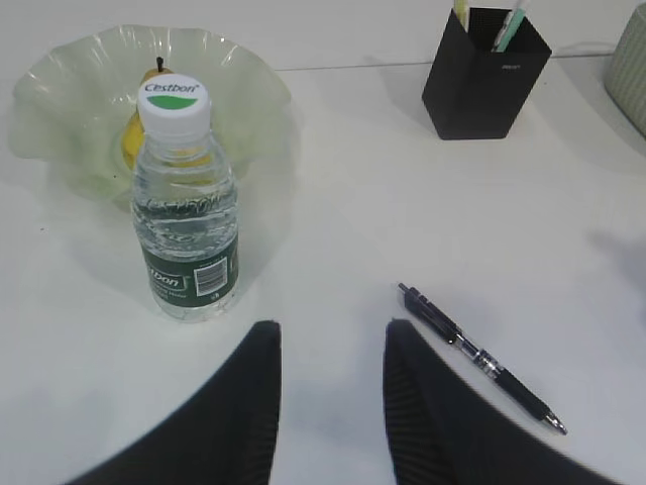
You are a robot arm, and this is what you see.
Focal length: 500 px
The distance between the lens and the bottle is 10.0 inches.
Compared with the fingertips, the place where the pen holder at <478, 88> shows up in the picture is higher.
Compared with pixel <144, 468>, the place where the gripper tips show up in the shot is higher.
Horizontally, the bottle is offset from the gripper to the left.
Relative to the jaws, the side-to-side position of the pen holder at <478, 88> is 5.4 inches to the right.
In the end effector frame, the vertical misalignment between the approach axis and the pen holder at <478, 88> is 1.0 inches up.
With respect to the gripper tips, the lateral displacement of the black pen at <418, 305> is 2.6 inches to the right.
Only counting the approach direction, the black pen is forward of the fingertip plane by 8.9 inches.
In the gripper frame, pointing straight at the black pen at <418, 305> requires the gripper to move down.
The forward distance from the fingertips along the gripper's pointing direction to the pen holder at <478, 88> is 14.7 inches.
